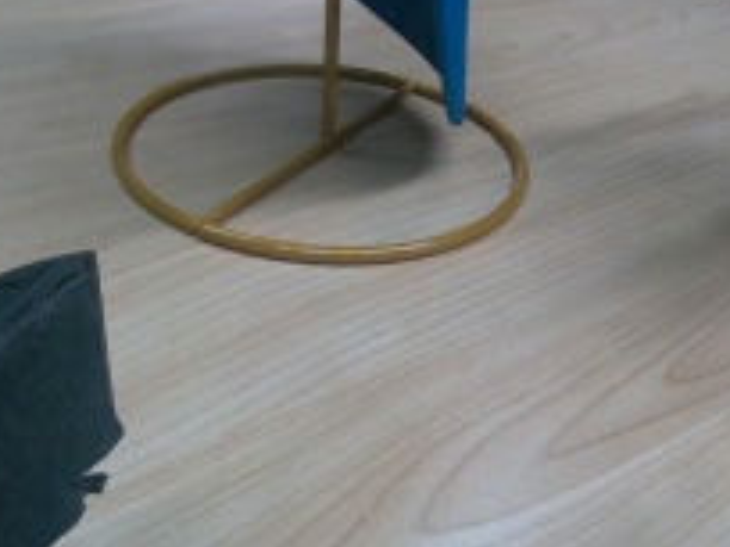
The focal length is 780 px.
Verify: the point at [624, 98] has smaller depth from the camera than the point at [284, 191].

no

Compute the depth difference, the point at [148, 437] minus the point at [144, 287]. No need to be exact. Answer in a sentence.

Depth difference is -2 inches.

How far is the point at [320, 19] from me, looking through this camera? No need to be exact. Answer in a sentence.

It's 17 inches away.

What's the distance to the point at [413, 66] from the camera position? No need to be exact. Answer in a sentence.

It's about 15 inches away.

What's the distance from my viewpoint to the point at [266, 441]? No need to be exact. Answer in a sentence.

Its depth is about 7 inches.

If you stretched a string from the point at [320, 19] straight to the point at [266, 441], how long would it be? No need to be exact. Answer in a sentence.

They're about 12 inches apart.

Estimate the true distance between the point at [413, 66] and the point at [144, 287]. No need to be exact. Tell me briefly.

About 9 inches, straight-line.

